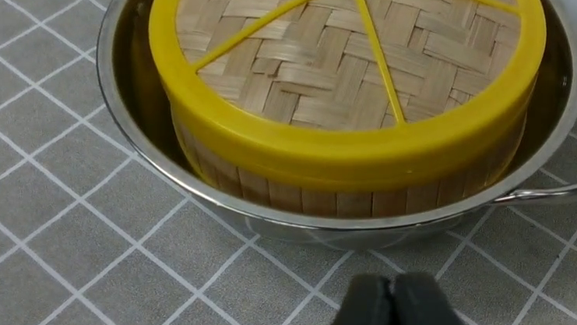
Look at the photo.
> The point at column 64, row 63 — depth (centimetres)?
About 52.9 cm.
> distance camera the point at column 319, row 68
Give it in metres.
About 0.362 m.
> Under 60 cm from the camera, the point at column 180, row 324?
Yes.
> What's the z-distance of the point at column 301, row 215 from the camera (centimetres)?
About 34.2 cm.
